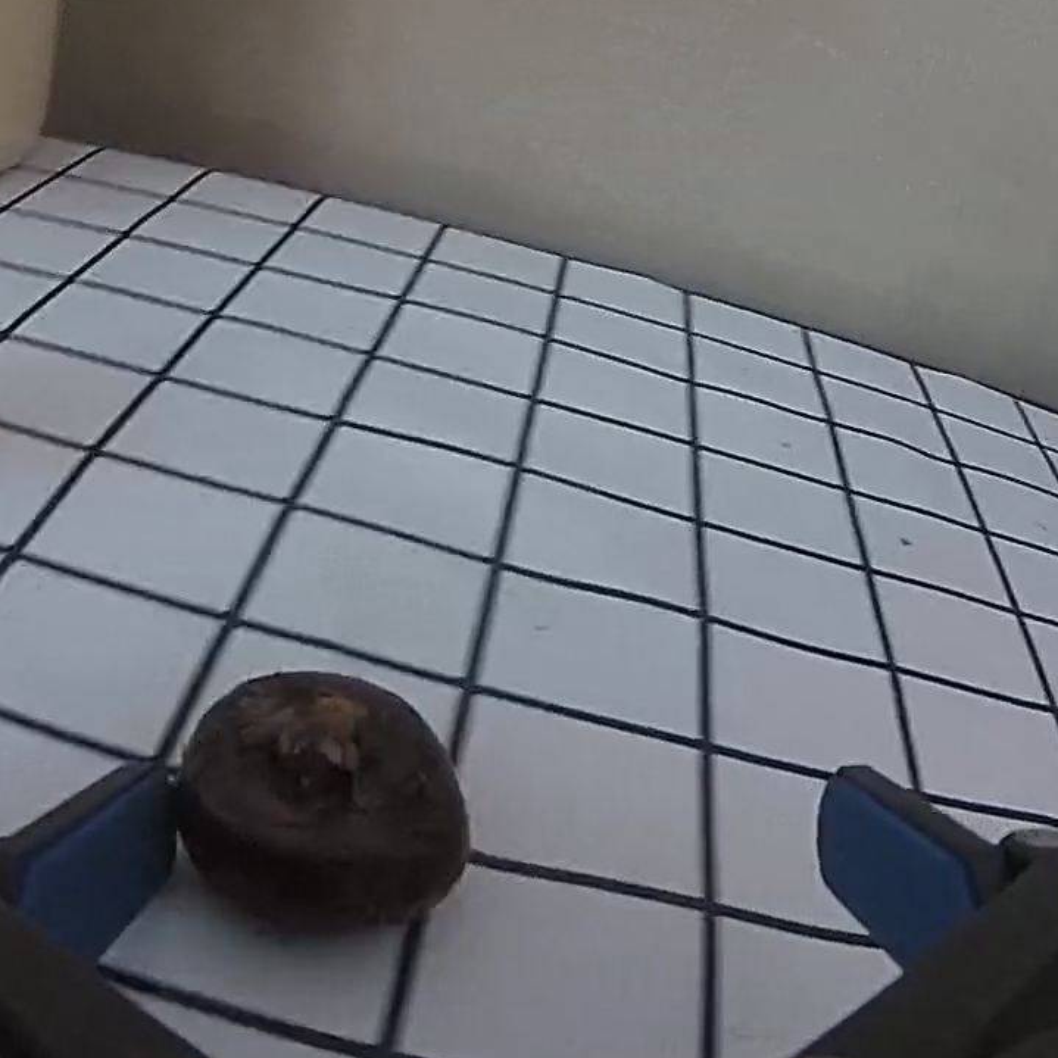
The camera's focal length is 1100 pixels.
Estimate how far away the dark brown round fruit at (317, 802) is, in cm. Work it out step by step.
True size ≈ 3.7 cm
Edges: (175, 802), (465, 802)
Size in pixels = 465 - 175 = 290 px
Depth = focal length × true size / size in pixels = 1100 × 3.7 / 290 = 14.0 cm
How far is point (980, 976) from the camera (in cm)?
6.7
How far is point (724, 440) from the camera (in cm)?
31.9
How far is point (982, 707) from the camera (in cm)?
24.0
